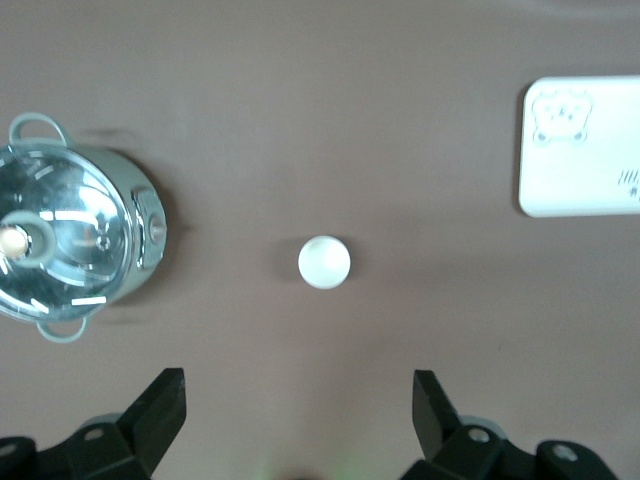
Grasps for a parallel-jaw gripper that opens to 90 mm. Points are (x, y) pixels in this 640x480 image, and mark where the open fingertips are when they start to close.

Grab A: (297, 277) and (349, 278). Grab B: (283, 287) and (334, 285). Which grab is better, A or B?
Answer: A

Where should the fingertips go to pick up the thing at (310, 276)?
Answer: [[295, 264], [351, 254]]

